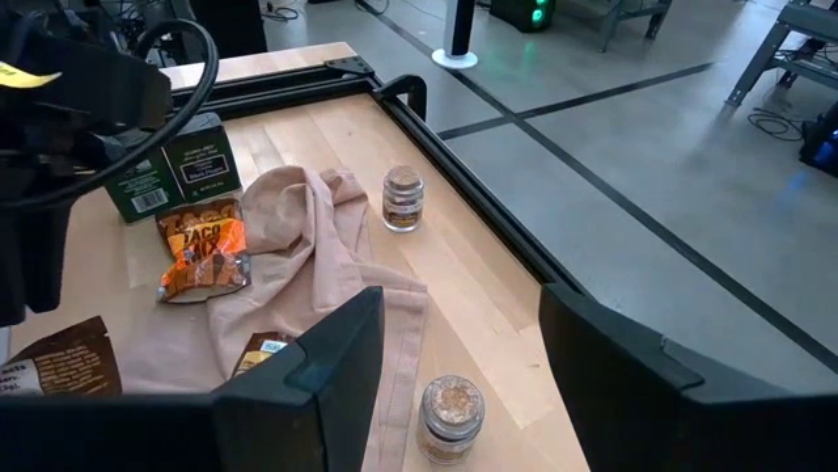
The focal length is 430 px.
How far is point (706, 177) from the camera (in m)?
2.076
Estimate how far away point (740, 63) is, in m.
3.116
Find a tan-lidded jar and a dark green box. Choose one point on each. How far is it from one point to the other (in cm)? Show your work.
Tan-lidded jar: at (402, 198), depth ≈ 41.7 cm
Dark green box: at (172, 171), depth ≈ 41.9 cm
Gap in the image plane ≈ 23.0 cm
Depth gap = 41.9 - 41.7 = 0.2 cm
Total distance = sqrt(gap in the image plane^2 + depth gap^2) = sqrt(23.0^2 + 0.2^2) = 23.0 cm
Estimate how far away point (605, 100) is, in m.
2.580
